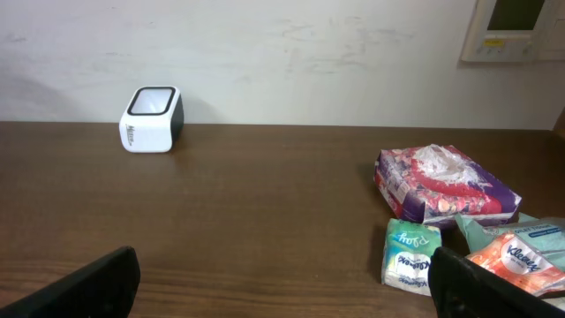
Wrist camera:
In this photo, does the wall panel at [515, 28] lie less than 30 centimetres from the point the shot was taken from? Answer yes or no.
no

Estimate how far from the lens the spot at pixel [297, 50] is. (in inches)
21.6 inches

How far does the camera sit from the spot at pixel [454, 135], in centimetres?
58.2 centimetres

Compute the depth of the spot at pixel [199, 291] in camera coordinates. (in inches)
10.8 inches

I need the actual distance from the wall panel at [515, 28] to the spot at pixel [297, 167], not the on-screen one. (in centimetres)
46.2 centimetres

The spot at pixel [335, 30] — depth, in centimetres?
52.7 centimetres

